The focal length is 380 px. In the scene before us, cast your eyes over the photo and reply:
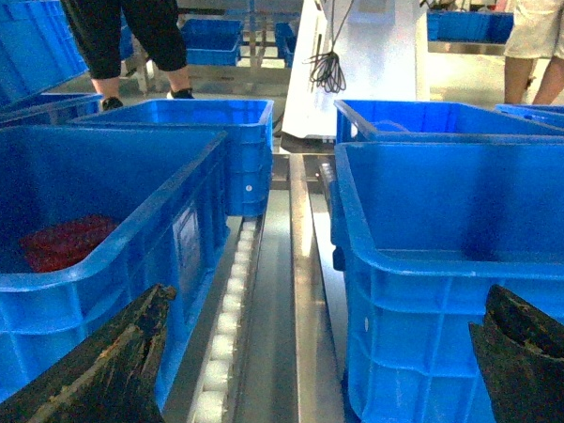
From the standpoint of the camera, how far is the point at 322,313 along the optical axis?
1.439 feet

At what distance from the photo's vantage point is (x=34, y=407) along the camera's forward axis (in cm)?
6.5

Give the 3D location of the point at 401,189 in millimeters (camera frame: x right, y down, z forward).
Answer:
(164, -30, 514)

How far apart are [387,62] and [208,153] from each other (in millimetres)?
999

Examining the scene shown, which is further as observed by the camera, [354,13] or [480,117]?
[354,13]

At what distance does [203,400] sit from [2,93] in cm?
70.1

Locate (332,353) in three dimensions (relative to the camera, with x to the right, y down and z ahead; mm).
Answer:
(52, 145, 380)

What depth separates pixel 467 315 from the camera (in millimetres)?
213

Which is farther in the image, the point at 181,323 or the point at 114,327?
the point at 181,323

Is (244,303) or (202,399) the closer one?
(202,399)

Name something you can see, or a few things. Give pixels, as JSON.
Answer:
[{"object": "blue box", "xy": [100, 197]}]

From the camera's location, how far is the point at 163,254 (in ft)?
1.022

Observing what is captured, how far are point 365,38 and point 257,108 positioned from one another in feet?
1.649

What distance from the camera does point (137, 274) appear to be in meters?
0.255

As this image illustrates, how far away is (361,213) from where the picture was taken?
28.2cm

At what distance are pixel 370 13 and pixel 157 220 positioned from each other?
1.155 metres

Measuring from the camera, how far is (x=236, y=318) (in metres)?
0.427

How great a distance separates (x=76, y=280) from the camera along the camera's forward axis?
0.608 ft
